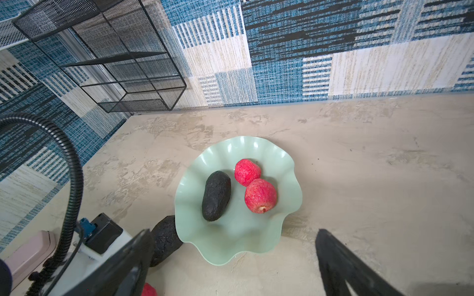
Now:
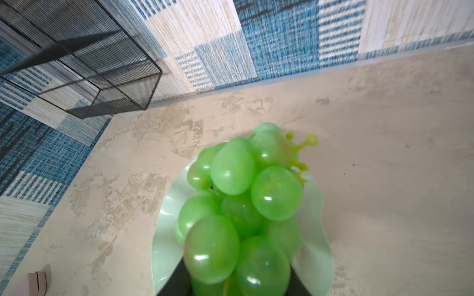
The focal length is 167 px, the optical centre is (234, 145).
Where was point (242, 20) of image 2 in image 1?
[253, 61]
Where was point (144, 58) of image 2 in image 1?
[176, 74]
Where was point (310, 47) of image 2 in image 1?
[297, 86]
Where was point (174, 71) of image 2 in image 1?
[194, 87]
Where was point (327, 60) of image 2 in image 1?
[307, 96]
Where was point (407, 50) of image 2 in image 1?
[357, 97]
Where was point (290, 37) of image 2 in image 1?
[284, 77]
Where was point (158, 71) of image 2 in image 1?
[183, 85]
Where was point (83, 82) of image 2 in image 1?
[113, 85]
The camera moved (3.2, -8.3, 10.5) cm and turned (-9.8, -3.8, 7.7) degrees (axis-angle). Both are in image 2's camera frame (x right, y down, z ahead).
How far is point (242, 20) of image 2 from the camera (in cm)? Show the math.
In image 1: (253, 61)
Lens distortion: small, but non-square pixels can throw off triangulation
Estimated depth ≈ 32.8 cm
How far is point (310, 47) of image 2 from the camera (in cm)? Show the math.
In image 1: (297, 86)
Lens distortion: small, but non-square pixels can throw off triangulation
Estimated depth ≈ 34.1 cm
